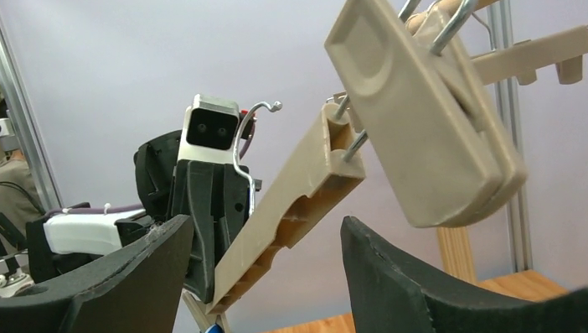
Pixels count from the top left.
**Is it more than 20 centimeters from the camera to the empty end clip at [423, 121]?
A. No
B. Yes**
A. No

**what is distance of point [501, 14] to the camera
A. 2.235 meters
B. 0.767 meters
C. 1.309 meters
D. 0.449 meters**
B. 0.767 meters

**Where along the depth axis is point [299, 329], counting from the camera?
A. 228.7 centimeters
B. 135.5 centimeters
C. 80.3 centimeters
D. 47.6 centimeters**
C. 80.3 centimeters

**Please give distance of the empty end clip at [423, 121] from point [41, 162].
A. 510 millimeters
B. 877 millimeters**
B. 877 millimeters

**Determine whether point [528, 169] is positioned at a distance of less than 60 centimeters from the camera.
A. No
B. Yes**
A. No

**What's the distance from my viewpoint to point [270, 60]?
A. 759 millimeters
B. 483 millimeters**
A. 759 millimeters

